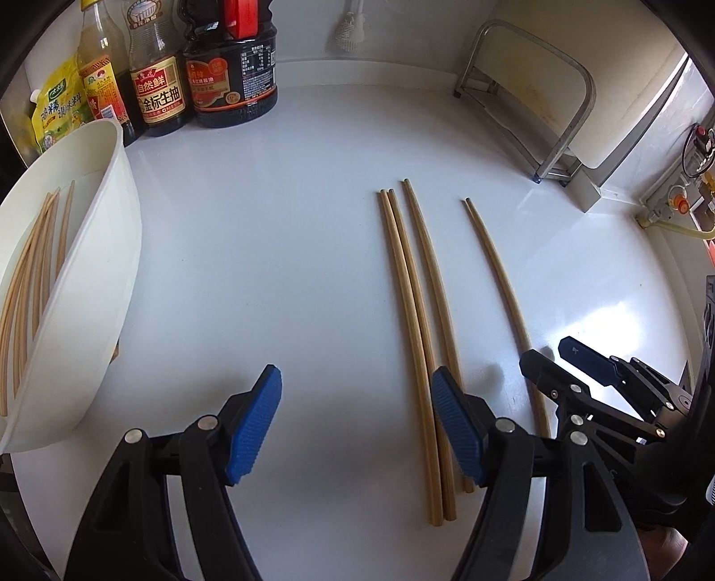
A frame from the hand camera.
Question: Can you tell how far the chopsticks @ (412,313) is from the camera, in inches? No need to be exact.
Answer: roughly 6in

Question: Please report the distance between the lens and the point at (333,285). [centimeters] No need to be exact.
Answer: roughly 17cm

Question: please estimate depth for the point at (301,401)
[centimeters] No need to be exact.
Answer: roughly 14cm

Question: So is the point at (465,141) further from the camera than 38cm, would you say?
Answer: no

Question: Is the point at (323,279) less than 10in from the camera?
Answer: yes

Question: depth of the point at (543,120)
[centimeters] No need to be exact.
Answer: roughly 21cm

